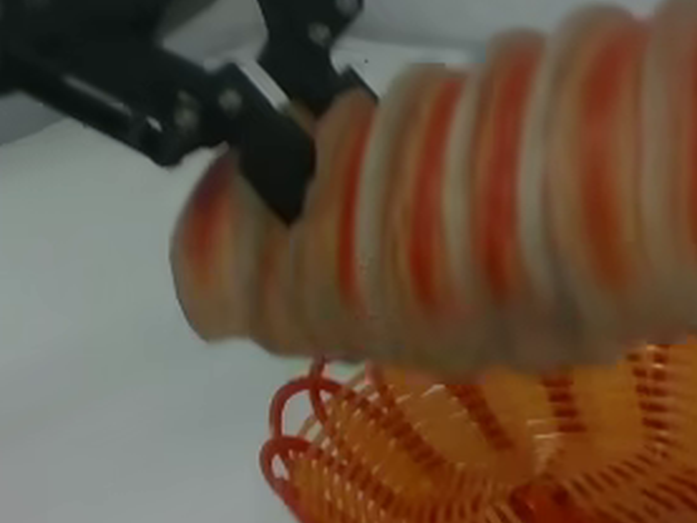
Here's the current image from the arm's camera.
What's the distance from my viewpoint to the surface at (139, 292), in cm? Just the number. 65.8
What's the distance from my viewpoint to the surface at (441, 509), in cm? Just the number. 40.6
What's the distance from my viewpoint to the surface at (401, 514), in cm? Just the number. 40.3
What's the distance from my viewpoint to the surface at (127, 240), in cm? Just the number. 72.6
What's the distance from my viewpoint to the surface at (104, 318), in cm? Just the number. 64.1
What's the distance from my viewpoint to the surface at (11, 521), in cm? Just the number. 50.1
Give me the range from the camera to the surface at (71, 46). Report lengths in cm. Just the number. 28.8
